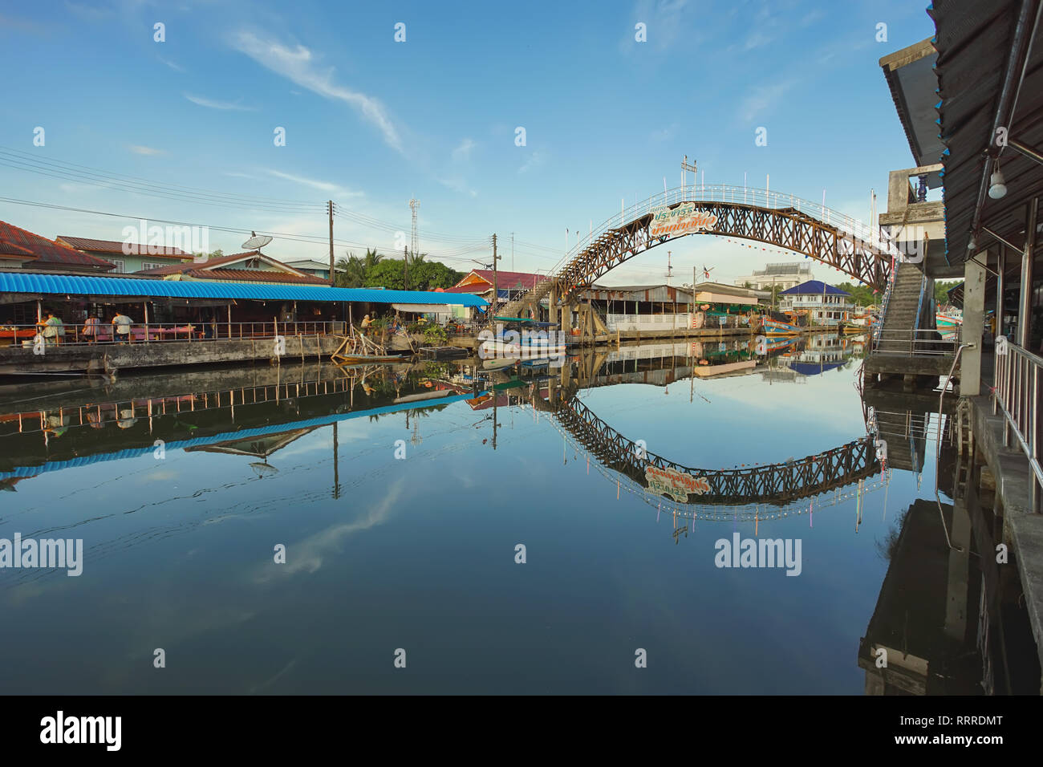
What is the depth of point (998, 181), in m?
4.465
